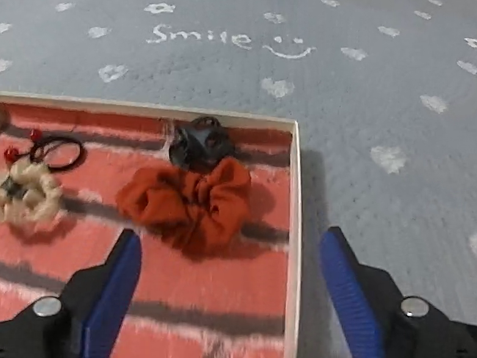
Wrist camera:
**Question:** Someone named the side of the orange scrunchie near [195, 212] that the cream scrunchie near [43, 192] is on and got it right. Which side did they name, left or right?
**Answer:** Left.

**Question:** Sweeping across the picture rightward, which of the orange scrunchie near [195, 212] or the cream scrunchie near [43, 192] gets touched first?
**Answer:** The cream scrunchie.

